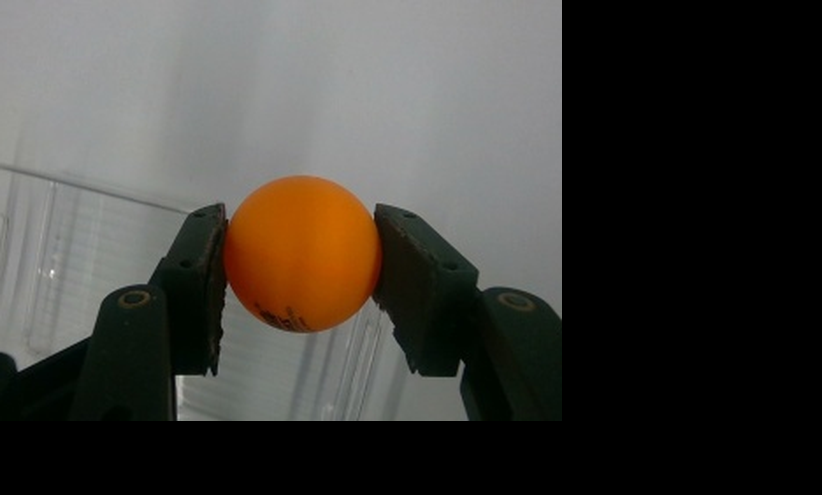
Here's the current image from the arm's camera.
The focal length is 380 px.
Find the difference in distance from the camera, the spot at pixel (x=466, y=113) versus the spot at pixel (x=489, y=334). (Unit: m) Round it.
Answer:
0.18
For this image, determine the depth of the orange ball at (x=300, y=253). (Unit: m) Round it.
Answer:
0.08
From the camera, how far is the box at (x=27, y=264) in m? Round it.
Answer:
0.31
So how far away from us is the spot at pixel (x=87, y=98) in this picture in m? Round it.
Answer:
0.30
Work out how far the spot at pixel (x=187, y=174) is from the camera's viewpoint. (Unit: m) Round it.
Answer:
0.28
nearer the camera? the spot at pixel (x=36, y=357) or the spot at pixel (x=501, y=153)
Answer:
spot at pixel (x=501, y=153)
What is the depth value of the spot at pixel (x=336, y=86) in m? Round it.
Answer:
0.26
